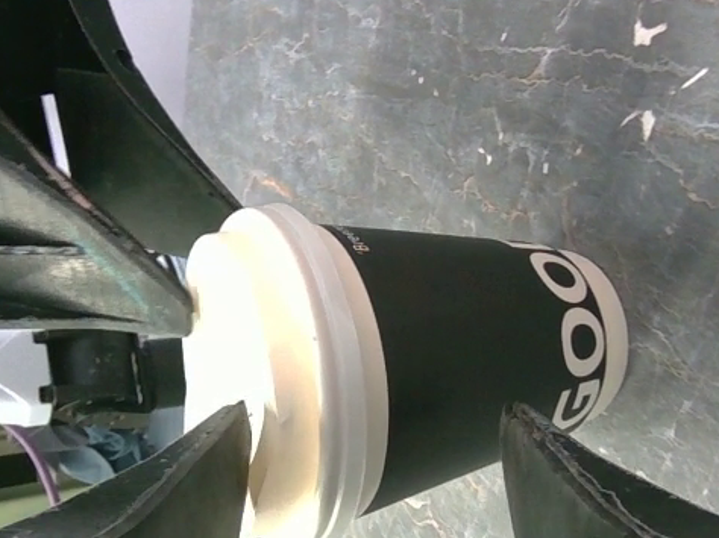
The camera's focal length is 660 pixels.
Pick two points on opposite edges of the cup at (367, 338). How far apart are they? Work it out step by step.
Real size ≈ 11.8 cm
Opposite edges: (187, 424), (556, 248)
Size in pixels = √((556 - 187)² + (424 - 248)²) = 409 px
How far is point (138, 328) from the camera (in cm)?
18.7
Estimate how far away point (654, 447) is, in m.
0.196
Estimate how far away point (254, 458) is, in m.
0.140
